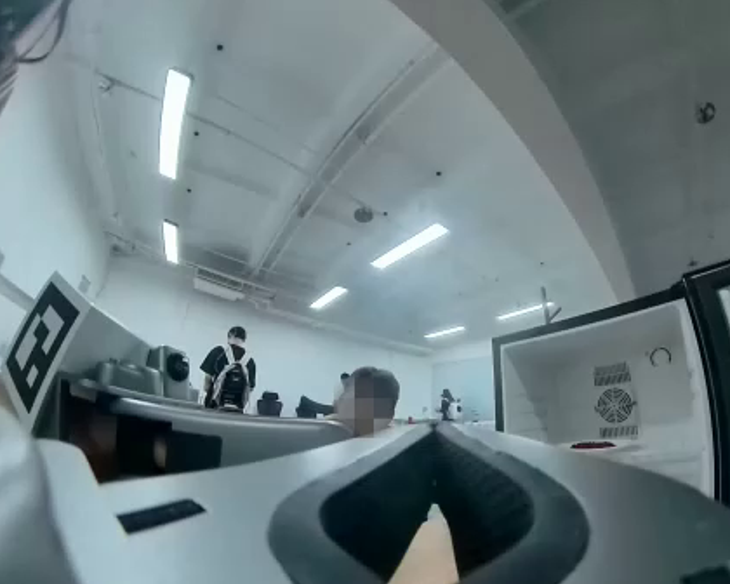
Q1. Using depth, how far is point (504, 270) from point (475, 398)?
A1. roughly 2.56m

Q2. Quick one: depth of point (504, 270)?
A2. roughly 3.99m

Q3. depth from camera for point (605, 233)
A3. roughly 1.25m

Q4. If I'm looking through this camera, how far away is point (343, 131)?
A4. roughly 2.44m

